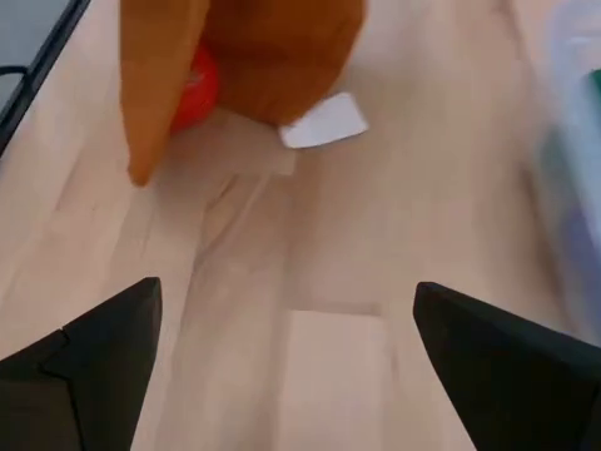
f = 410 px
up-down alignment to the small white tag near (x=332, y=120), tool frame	Up: 30 mm.
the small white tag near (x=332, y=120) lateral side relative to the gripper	Right.
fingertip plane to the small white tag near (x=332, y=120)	157 mm.
